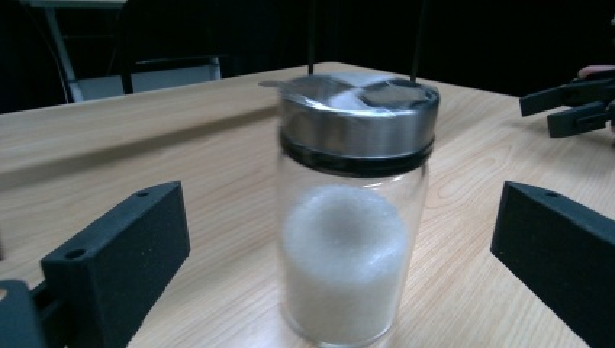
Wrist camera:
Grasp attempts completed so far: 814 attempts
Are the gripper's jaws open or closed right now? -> They are open
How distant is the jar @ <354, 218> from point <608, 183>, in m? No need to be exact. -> 0.35 m or so.
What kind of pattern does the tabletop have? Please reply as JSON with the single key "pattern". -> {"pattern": "wood grain"}
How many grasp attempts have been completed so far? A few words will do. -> 814 attempts
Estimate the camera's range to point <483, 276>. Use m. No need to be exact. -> 0.21 m or so.
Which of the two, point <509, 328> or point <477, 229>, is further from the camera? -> Point <477, 229>, by depth.
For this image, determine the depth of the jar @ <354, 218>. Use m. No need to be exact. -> Roughly 0.13 m from the viewpoint.
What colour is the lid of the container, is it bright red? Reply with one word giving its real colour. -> Silver
